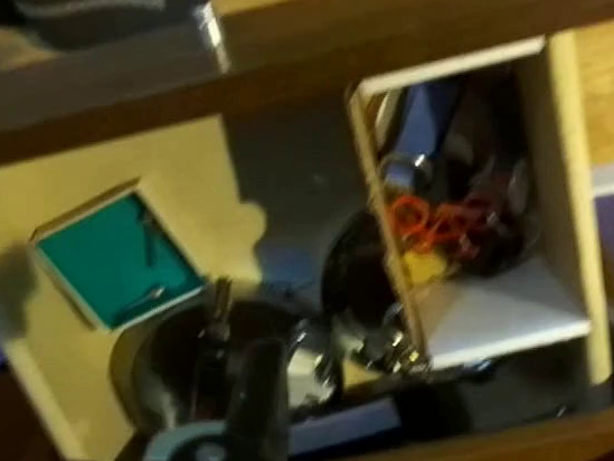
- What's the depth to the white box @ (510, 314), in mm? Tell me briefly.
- Seen from the camera, the white box @ (510, 314) lies at a depth of 397 mm.
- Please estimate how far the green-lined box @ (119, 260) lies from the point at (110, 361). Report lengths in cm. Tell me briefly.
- Straight-line distance, the green-lined box @ (119, 260) to the point at (110, 361): 7.4 cm.
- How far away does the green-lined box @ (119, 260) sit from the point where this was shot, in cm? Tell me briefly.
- From the lens, the green-lined box @ (119, 260) is about 46.7 cm away.
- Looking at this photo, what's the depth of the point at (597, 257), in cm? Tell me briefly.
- The z-distance from the camera to the point at (597, 257) is 37.8 cm.
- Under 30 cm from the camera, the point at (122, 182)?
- Nope.
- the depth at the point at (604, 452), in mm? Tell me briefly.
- In this image, the depth of the point at (604, 452) is roughly 382 mm.
